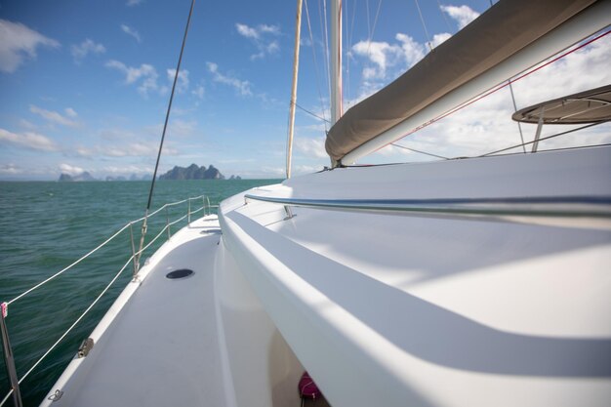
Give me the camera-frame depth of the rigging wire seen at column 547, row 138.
roughly 480 centimeters
